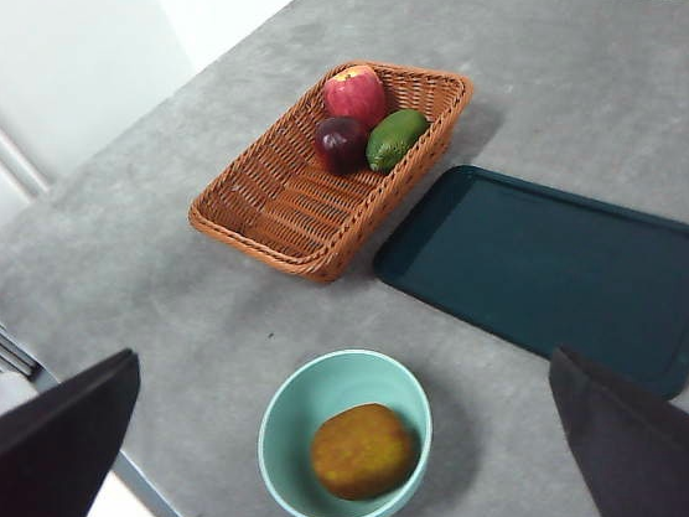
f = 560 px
Operator: Measure the brown wicker basket at [298, 202] to the plate at [558, 264], straight line.
Robot: about 28.0 centimetres
Operator: When you look at this picture and think about how far things are from the camera, which would you say is nearer, the brown wicker basket at [298, 202] or the plate at [558, 264]?
Robot: the plate
Operator: Report the depth value at the teal-green bowl at [310, 402].
Robot: about 42.3 centimetres
Operator: Any idea how wide the orange-brown fruit at [363, 451] is?
Robot: about 7.0 centimetres
Operator: Need depth of the orange-brown fruit at [363, 451] from the camera.
Robot: about 37.6 centimetres
